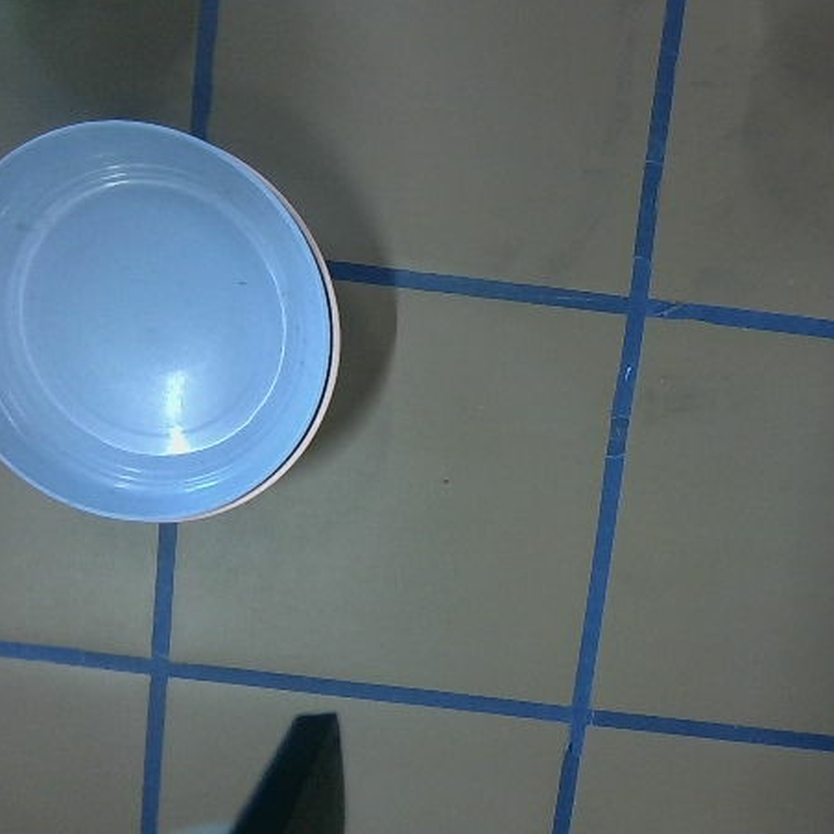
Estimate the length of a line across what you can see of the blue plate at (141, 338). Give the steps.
Real size ≈ 20.2 cm
Edges: (137, 124), (137, 519)
Size in the image = 519 - 124 = 395 px
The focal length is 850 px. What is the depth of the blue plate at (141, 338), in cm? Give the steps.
Distance = focal length * real size / size in the image = 850 * 20.2 / 395 = 43.5 cm
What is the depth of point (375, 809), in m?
0.51
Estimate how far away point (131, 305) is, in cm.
46.3
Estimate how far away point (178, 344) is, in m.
0.47
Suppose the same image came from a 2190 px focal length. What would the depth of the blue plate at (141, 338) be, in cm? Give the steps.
Distance = focal length * real size / size in the image = 2190 * 20.2 / 395 = 112.0 cm
